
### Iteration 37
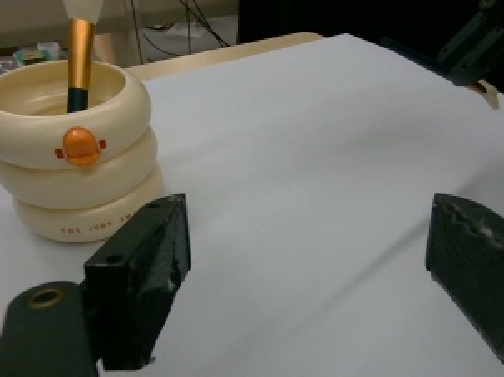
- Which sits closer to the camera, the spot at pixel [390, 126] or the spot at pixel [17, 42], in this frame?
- the spot at pixel [390, 126]
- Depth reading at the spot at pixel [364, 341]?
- 212 mm
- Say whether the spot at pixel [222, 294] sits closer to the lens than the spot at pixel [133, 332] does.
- no
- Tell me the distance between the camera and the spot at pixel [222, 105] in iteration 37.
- 431 mm

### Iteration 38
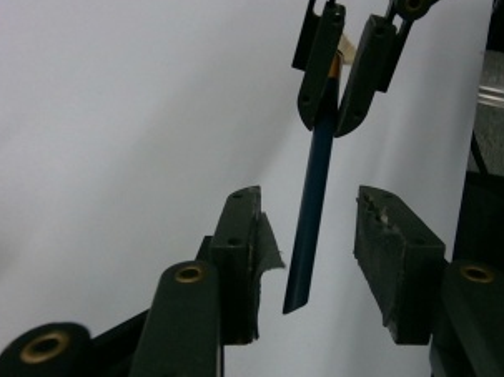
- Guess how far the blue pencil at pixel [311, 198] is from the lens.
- 108 mm

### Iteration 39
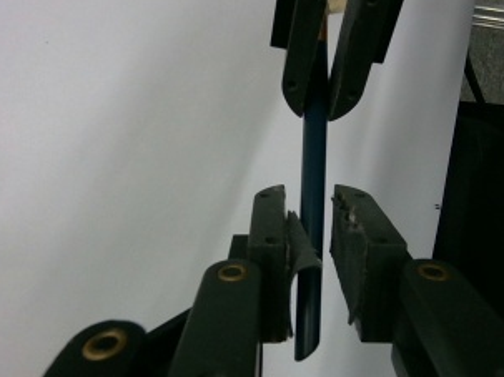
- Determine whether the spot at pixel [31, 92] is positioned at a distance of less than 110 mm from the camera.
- no
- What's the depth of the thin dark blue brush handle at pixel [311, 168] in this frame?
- 96 mm
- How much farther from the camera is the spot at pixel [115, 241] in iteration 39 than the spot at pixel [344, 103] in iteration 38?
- 79 mm
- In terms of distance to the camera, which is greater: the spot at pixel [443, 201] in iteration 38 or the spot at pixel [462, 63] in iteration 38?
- the spot at pixel [462, 63] in iteration 38

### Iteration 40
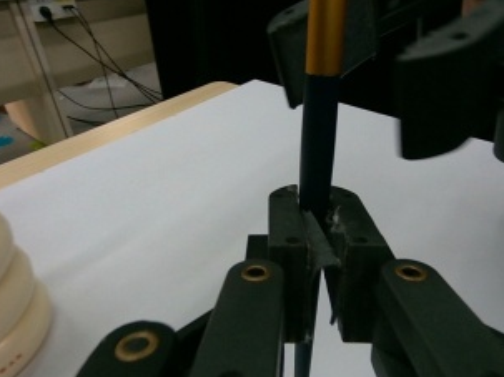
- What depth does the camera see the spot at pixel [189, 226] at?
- 355 mm
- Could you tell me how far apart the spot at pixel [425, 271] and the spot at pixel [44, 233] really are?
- 365 mm

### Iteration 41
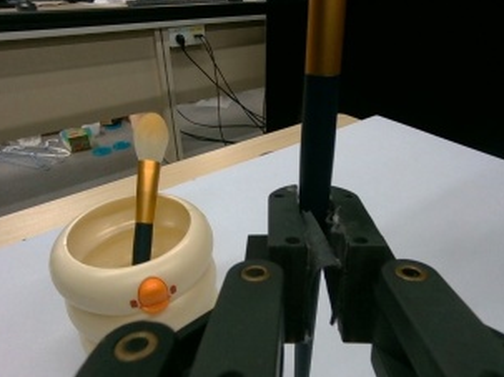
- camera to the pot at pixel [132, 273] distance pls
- 209 mm
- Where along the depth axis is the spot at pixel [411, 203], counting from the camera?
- 430 mm
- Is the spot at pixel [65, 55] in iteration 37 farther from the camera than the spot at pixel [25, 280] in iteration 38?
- yes
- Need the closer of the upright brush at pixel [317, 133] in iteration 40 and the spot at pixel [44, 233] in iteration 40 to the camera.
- the upright brush at pixel [317, 133] in iteration 40
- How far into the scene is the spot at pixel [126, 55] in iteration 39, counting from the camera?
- 258 mm
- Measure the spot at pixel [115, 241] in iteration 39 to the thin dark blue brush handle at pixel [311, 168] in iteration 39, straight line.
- 140 mm
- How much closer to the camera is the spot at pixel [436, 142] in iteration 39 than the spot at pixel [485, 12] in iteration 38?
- 125 mm
